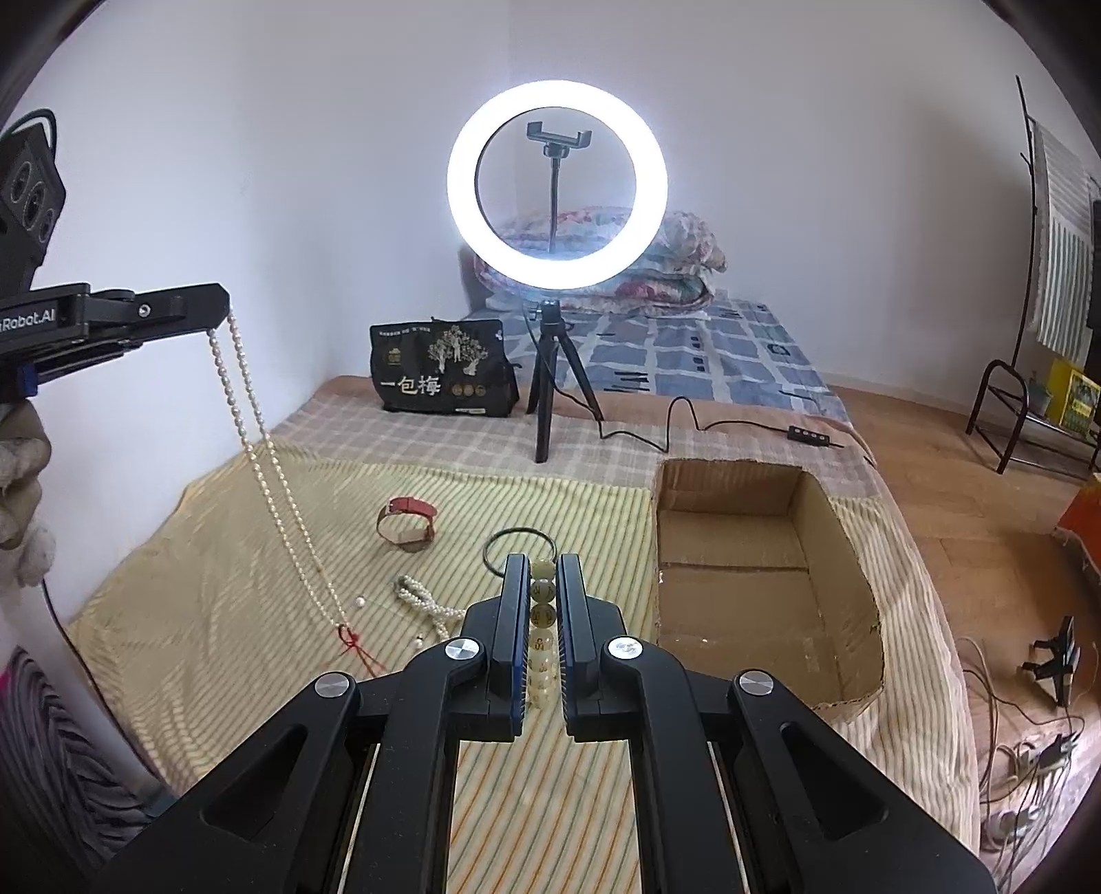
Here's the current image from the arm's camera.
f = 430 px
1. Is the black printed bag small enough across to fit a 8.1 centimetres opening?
No.
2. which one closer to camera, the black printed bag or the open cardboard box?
The open cardboard box is nearer the lens.
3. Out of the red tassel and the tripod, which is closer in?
That's the red tassel.
